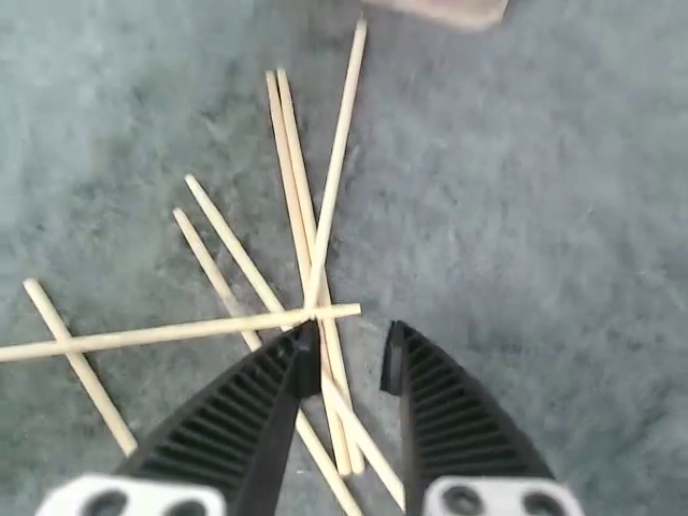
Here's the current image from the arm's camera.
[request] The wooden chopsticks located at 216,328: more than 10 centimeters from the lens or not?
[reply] yes
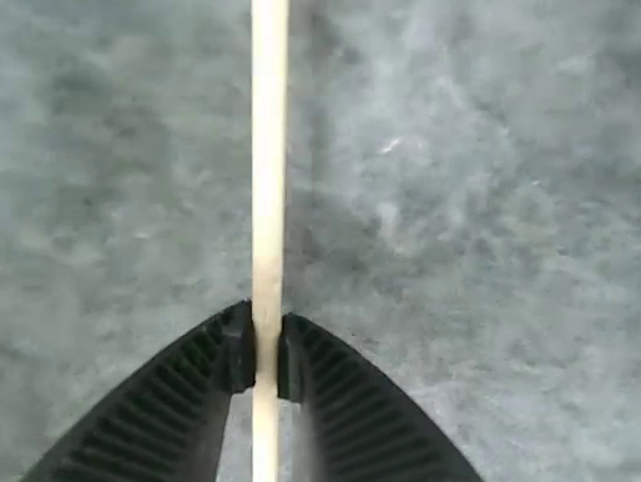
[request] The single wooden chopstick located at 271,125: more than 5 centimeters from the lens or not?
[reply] yes
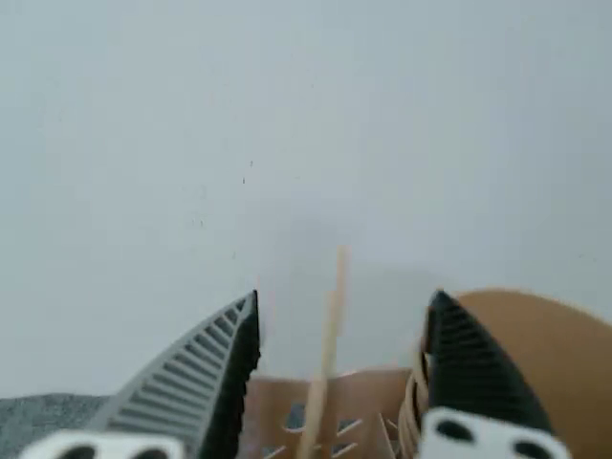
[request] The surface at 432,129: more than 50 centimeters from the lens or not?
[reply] no
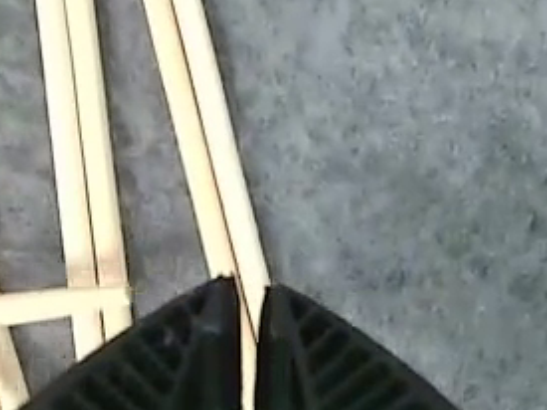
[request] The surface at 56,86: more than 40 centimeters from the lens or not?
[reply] no
